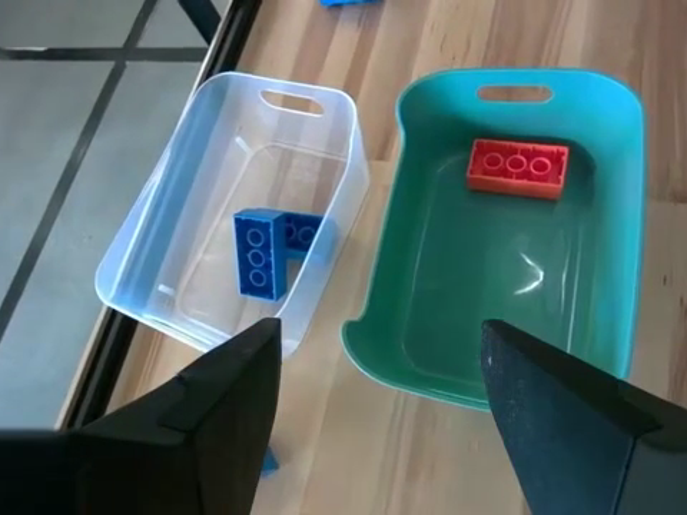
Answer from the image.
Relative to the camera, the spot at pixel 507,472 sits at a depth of 279mm.
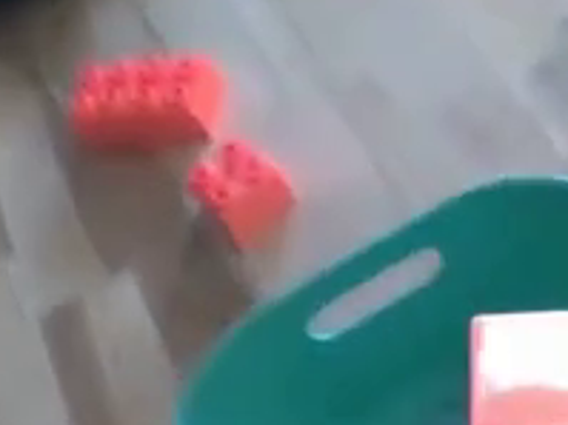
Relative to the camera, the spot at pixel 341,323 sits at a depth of 302mm.
